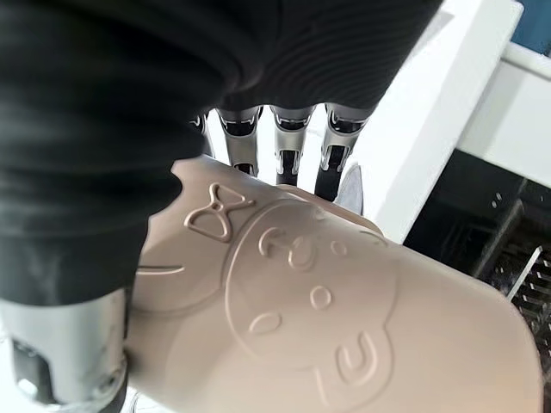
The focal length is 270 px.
Tell me if pixel column 434, row 155 is farther away than pixel column 317, row 349. yes
Range to pixel column 504, row 18 in mm? Number only. 258
What's the camera's distance to pixel column 476, row 383 in mm? Number only. 80
